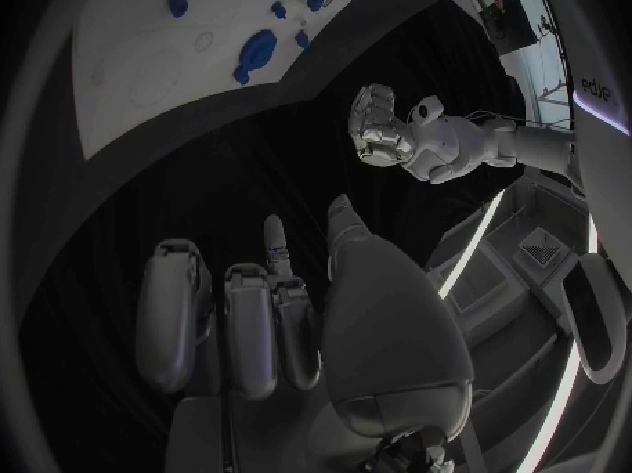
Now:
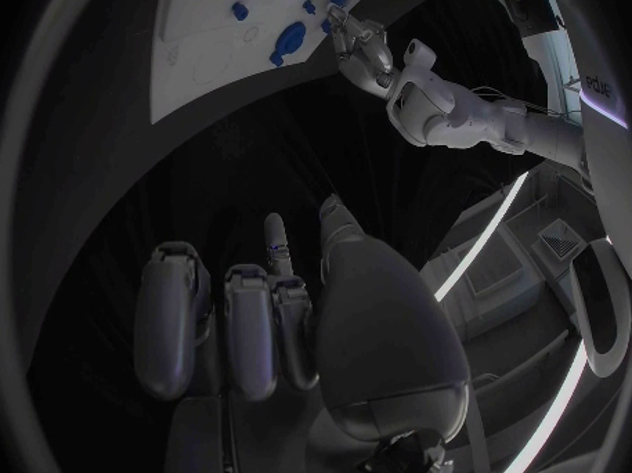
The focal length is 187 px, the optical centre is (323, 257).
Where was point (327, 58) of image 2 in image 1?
[304, 79]
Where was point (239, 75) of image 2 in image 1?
[195, 95]
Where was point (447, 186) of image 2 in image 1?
[429, 209]
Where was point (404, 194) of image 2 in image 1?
[386, 221]
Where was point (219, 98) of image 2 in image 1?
[172, 124]
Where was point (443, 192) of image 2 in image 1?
[425, 216]
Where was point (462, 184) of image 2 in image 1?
[444, 206]
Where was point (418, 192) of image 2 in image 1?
[400, 219]
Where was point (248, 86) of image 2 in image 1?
[209, 109]
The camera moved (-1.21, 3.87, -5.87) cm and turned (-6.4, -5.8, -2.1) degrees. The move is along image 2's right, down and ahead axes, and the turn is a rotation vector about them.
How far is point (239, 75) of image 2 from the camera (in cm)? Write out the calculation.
In image 1: (195, 95)
Lens distortion: too large to triangulate
Depth ≈ 24.1 cm
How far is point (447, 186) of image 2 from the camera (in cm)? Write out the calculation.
In image 1: (429, 209)
Lens distortion: too large to triangulate
Depth ≈ 103.0 cm
